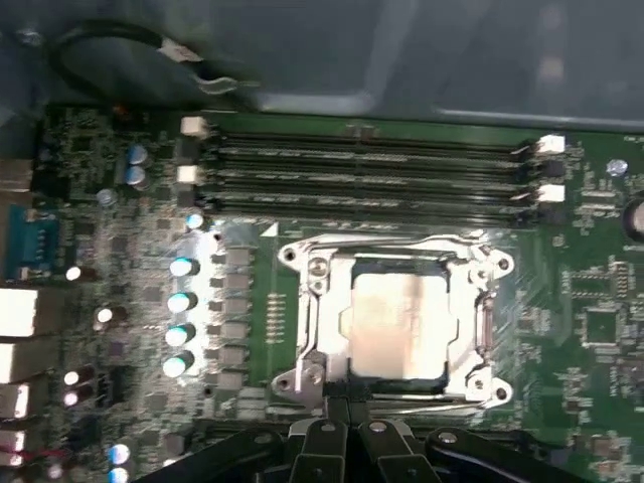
So how far away from us is pixel x=107, y=410 in this picture? Roughly is fine.
=> approx. 170 mm
Checking: how far is the green board at x=594, y=331 from my camera right now? Roughly is fine.
=> approx. 178 mm
How far away from the viewer does the cpu at x=396, y=323 sit? Roughly is fine.
=> approx. 168 mm
Tell me the distance between the cpu at x=396, y=323 and the green board at x=594, y=331. Roughly is fine.
=> approx. 92 mm
What depth does the camera see pixel x=35, y=462 at? Roughly is fine.
=> approx. 160 mm
distance pixel x=50, y=17 and pixel x=301, y=465
Roughly is fine.
=> approx. 147 mm
